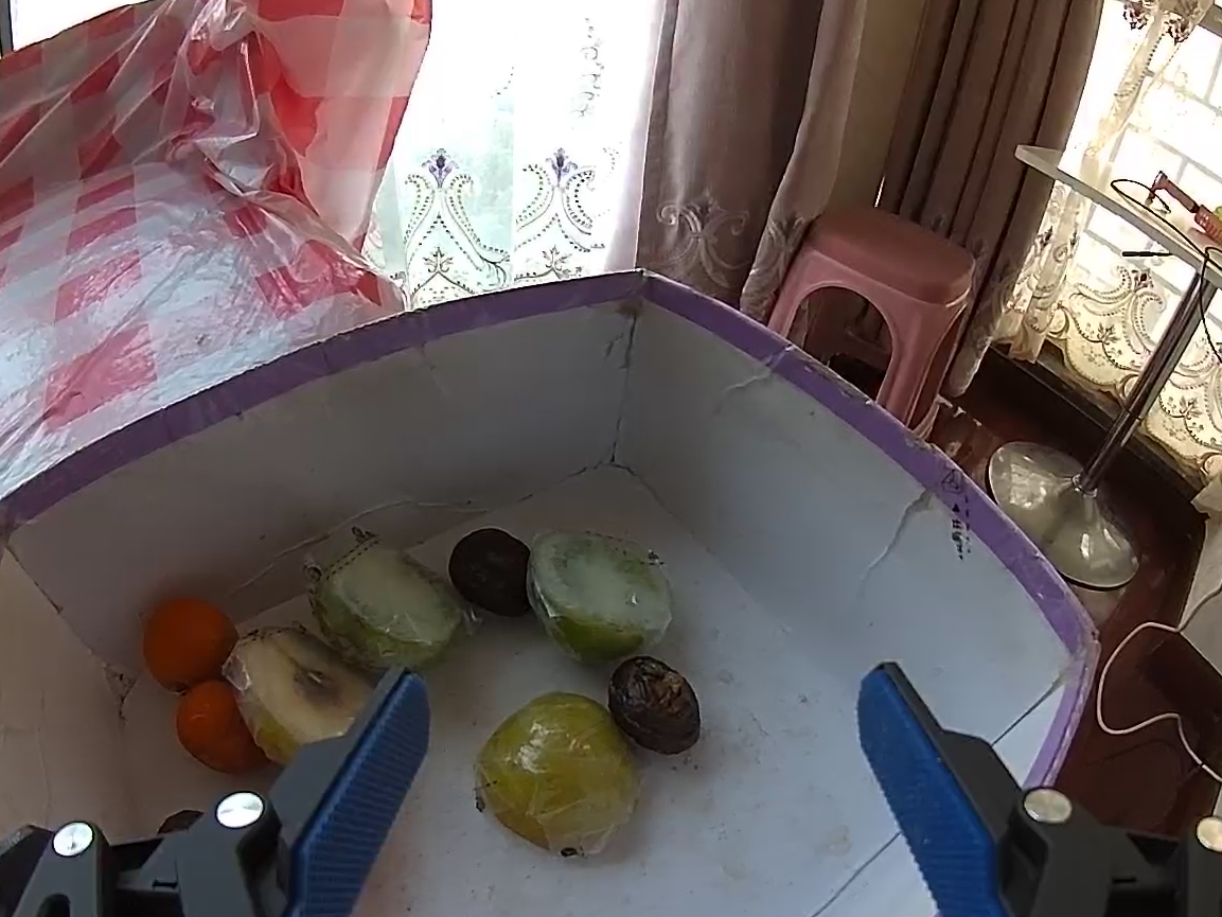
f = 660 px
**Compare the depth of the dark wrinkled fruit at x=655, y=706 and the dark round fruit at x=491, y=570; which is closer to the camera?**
That would be the dark wrinkled fruit.

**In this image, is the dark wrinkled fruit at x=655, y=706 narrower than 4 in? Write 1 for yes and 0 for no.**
1

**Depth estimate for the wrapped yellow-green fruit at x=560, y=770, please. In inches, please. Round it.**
8 in, roughly.

